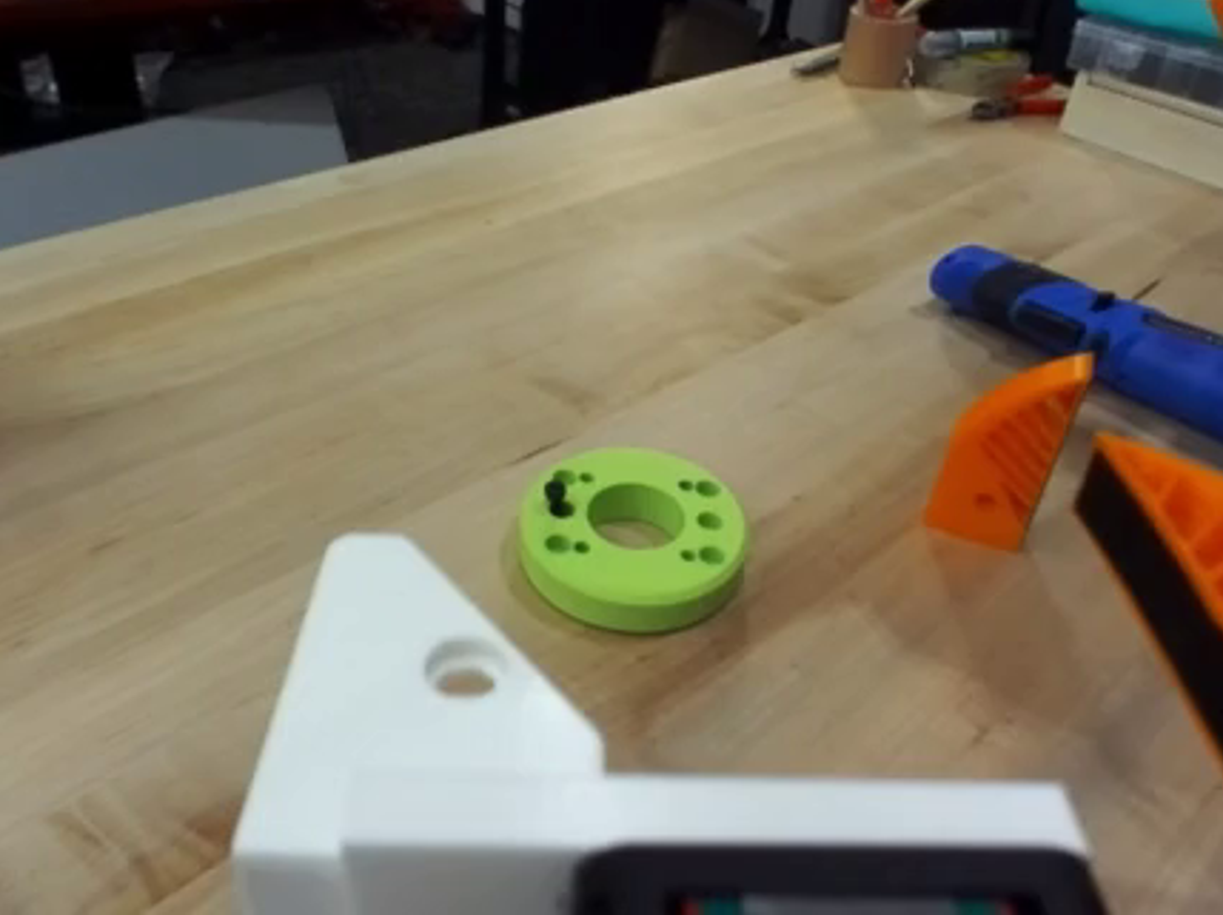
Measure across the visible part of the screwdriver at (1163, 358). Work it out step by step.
Physical size ≈ 4.2 cm
Opposite edges: (1146, 402), (1177, 323)
Apparent size = sqrt((1177 - 1146)^2 + (402 - 323)^2) = 85 px
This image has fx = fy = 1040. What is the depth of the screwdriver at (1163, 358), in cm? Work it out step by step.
Distance from the camera = focal length * physical size / apparent size = 1040 * 4.2 / 85 = 51.4 cm
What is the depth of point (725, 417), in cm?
49.0
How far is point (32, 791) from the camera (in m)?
0.309
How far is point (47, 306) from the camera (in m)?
0.524
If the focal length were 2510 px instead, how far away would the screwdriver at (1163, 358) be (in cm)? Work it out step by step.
Distance from the camera = focal length * physical size / apparent size = 2510 * 4.2 / 85 = 124.0 cm
